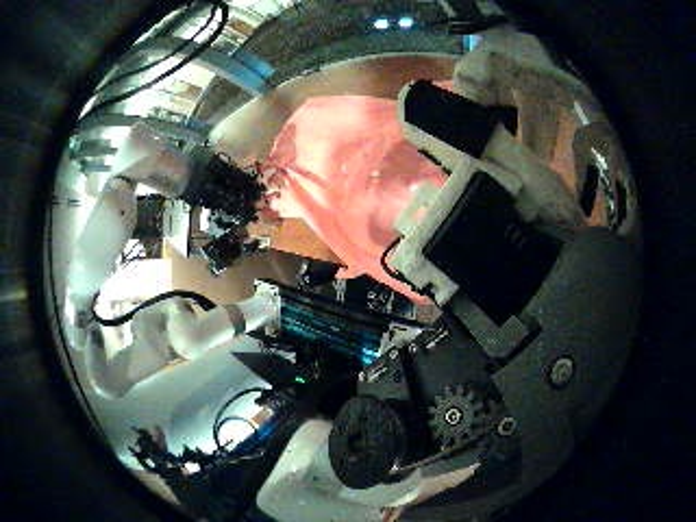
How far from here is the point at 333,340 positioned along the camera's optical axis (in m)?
0.426

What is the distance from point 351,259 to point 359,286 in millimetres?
491

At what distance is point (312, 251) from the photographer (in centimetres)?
37.6

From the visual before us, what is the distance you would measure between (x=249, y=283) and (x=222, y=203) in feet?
5.546

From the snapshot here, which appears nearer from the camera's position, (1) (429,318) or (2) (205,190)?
(2) (205,190)

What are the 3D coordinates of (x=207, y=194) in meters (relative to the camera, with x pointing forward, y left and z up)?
(0.217, 0.228, 0.105)

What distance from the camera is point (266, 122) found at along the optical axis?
43.5 centimetres

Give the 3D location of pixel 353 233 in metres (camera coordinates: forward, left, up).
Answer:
(0.333, -0.023, 0.047)

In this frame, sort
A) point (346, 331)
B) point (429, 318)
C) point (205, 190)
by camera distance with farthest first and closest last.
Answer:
point (429, 318) → point (346, 331) → point (205, 190)

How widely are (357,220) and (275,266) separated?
1.324 m

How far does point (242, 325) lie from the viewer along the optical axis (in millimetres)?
385

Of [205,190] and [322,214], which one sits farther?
[322,214]

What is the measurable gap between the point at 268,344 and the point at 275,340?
33 mm

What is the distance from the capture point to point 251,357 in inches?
16.24

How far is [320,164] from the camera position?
35.0 cm

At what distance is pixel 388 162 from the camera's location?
0.938 feet

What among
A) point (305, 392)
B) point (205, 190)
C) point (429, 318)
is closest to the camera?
point (205, 190)

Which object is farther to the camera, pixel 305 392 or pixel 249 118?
pixel 249 118

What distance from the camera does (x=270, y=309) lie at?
485 millimetres

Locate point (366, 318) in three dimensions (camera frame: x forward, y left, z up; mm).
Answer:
(384, -60, -152)

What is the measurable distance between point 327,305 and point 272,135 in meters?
0.545

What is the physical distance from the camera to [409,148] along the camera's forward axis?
0.267 m

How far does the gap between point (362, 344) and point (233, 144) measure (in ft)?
2.870
